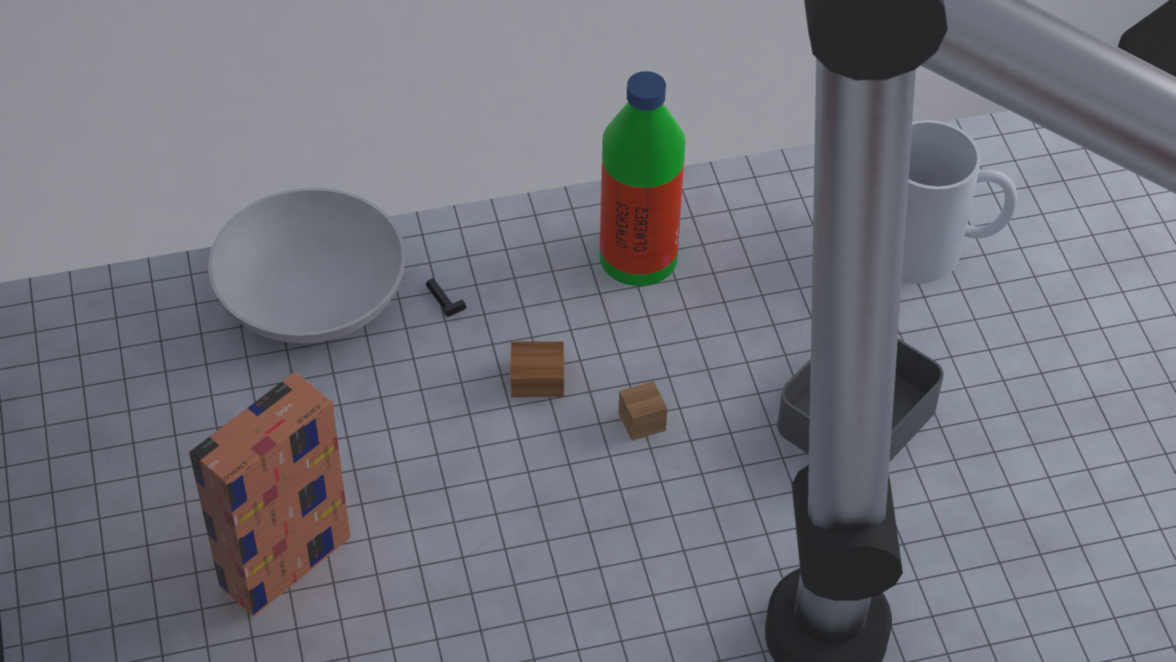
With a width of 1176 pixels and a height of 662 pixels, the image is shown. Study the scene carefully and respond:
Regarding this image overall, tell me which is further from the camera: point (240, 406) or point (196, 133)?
point (196, 133)

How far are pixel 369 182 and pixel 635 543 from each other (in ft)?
5.097

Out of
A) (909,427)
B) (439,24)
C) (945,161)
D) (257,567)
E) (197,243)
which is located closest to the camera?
(257,567)

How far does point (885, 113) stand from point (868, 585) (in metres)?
0.434

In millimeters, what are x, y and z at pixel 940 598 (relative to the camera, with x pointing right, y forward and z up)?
(261, 1570, -198)

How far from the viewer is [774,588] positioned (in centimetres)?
153.7

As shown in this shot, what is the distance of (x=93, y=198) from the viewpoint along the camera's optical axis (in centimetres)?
303.7

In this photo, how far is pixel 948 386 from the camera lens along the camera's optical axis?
1696 mm

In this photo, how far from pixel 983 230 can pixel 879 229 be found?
617 millimetres

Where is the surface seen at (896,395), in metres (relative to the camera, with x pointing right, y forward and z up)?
(0.245, 1.686, -0.051)

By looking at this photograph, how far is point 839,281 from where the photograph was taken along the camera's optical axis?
1.203m

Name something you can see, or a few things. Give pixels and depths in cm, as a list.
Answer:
- block (537, 369): 167.2 cm
- mug (945, 205): 169.2 cm

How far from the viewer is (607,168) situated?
1673 mm

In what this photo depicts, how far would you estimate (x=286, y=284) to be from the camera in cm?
175.0

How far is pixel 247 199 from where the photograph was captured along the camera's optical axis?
3040 mm

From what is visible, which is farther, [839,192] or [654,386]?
[654,386]

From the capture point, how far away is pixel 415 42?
3251 mm

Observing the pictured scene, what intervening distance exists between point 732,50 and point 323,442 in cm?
187.6
